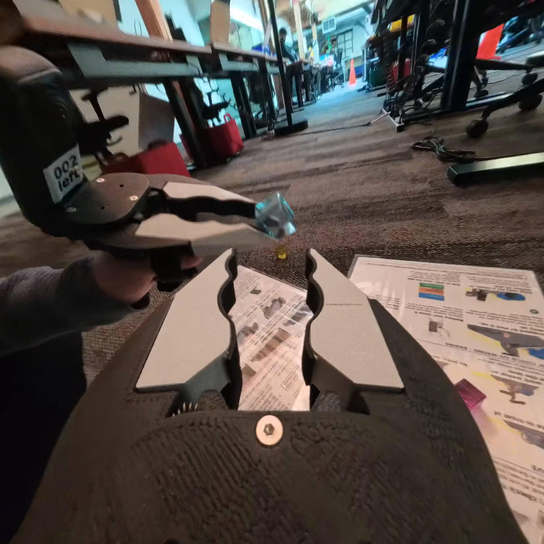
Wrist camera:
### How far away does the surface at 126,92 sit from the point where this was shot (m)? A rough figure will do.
1.80 metres

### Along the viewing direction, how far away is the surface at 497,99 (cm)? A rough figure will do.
126 centimetres

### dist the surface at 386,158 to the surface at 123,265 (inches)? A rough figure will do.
46 inches

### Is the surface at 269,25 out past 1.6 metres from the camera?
yep

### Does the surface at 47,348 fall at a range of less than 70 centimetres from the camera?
yep

